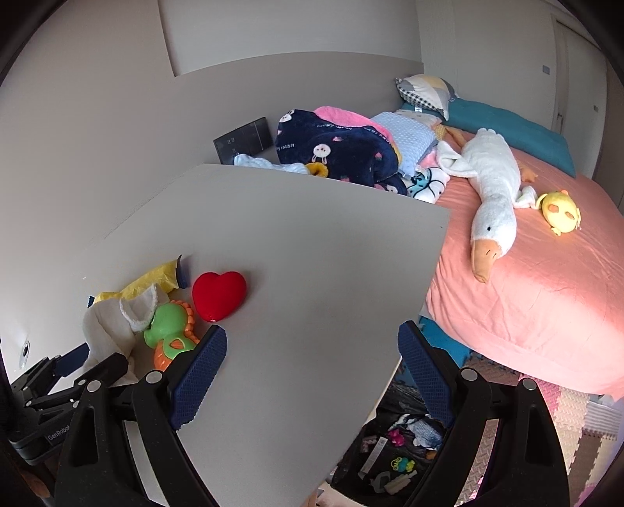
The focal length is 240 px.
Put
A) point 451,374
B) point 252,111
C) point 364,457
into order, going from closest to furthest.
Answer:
point 451,374 < point 252,111 < point 364,457

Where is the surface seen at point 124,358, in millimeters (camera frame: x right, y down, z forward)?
(-143, 74, 131)

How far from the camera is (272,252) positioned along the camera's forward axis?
0.749ft

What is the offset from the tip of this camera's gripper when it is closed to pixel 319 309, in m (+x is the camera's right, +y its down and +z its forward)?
(0.004, -0.001, 0.050)

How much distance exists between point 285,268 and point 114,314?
6.23 inches

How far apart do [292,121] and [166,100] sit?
0.996 ft

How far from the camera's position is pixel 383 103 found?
3.737 feet

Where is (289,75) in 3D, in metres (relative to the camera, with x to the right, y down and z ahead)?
(-0.065, -0.551, 0.548)

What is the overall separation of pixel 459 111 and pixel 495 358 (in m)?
1.499

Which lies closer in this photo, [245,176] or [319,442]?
[319,442]

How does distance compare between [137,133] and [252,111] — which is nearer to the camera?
[137,133]

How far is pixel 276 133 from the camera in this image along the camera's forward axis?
60.0cm

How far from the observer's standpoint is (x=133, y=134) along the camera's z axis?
30.4cm

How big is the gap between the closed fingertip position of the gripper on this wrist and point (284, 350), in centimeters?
4.4

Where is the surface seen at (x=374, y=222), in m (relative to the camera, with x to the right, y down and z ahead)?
(0.064, -0.041, 0.238)

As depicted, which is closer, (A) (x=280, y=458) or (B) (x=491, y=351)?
(A) (x=280, y=458)

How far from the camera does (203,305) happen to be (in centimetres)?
17.0

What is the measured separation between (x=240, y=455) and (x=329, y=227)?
0.703 ft

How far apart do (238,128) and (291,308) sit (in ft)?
1.675

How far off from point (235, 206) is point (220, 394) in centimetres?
23.3

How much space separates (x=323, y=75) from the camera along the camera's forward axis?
2.152ft

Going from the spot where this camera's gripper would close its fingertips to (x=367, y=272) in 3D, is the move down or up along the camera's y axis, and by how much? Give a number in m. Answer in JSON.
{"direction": "up", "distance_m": 0.028}

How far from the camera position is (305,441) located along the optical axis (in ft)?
0.377

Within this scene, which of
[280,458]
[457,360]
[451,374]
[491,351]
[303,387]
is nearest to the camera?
[451,374]

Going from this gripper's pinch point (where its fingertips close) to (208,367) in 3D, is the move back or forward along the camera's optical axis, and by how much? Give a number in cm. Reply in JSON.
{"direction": "back", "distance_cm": 4.0}

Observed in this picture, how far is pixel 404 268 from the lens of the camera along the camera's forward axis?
19.4 cm

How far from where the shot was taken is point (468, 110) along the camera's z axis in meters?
1.118
